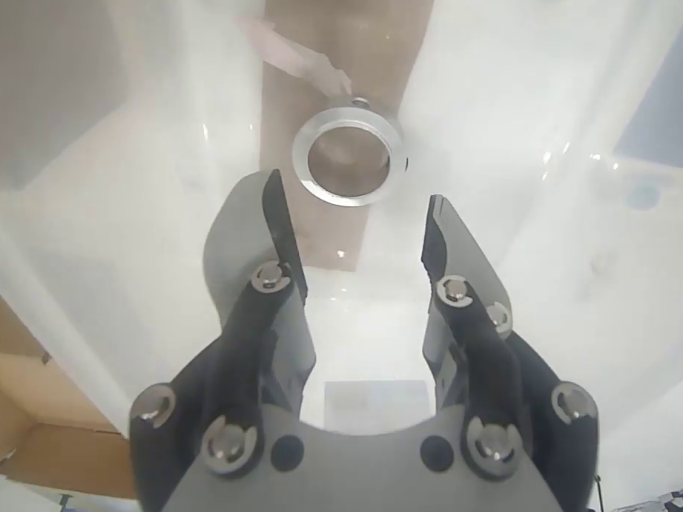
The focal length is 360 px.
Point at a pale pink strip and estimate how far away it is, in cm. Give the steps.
Pixel: (294, 58)
Opposite edges: (241, 27), (352, 92)
Size in pixels = √((352 − 241)² + (92 − 27)²) = 129 px
Actual size ≈ 5.0 cm
Depth = focal length × actual size / size in pixels = 360 × 5.0 / 129 = 14.0 cm
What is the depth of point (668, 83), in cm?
14.3
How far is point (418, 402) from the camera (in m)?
0.200
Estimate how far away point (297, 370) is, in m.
0.088
